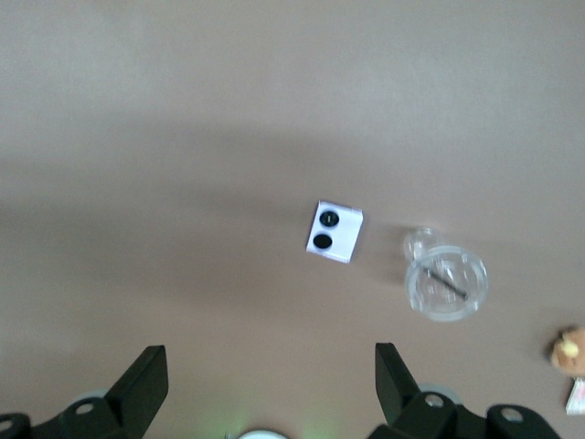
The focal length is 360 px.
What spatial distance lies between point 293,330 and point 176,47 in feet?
1.686

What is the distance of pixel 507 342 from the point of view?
59.2cm

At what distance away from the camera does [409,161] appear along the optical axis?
0.537 m

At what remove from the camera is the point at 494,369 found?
0.610m

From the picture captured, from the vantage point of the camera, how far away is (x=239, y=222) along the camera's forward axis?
606 millimetres

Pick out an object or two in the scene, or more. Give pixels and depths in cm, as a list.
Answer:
- orange-brown plush toy (569, 348): 55.1 cm

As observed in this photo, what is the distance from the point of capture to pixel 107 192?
62.7cm

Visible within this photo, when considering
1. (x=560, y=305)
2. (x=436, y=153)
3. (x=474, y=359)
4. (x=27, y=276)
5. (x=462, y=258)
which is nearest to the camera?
(x=462, y=258)

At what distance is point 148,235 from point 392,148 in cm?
44.7

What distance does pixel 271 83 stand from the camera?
53.6 centimetres

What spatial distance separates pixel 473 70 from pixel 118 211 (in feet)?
2.021

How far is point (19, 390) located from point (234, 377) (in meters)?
0.523

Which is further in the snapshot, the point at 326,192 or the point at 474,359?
the point at 474,359

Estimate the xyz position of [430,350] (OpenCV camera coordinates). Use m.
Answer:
(0.239, 0.228, 0.618)

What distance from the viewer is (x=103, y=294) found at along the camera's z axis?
689mm

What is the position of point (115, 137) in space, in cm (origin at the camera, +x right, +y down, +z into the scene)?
(-30.4, -14.1, 59.7)

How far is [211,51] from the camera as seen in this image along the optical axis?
53.6cm

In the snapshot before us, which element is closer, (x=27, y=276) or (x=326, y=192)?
(x=326, y=192)
